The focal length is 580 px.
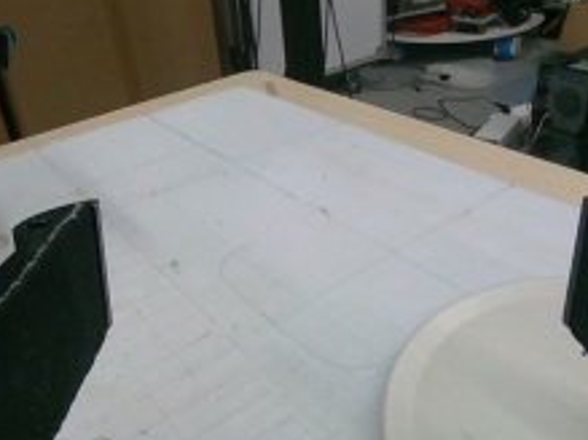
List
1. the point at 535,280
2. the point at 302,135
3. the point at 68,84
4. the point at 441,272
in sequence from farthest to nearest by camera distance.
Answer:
the point at 68,84, the point at 302,135, the point at 441,272, the point at 535,280

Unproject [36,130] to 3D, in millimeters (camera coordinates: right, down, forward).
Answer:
(-829, -289, 1836)

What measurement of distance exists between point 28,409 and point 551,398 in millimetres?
238

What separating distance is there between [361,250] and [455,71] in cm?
257.6

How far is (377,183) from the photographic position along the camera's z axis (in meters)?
0.470

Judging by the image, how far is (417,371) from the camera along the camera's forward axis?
276mm

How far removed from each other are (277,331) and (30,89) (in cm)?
173.2

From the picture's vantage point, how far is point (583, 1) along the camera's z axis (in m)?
2.464

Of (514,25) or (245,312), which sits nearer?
(245,312)

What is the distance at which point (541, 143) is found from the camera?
5.647 ft

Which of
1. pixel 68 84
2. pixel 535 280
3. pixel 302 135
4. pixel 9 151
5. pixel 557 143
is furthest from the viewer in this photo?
pixel 68 84

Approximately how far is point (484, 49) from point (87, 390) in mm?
3044

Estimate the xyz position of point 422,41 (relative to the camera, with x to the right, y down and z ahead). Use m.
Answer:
(0.627, -0.874, 2.856)

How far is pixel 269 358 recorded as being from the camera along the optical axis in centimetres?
30.9

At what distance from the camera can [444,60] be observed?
2910 mm

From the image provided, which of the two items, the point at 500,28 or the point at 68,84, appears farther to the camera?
the point at 500,28

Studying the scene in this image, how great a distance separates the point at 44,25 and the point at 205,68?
0.577 metres

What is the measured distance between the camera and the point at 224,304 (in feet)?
1.158

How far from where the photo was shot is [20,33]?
1712mm

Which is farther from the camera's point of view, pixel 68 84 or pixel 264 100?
pixel 68 84

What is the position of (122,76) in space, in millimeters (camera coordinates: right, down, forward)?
(-581, -485, 1940)

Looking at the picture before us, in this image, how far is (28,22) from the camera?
1.713 meters

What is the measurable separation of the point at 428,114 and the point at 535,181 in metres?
1.936
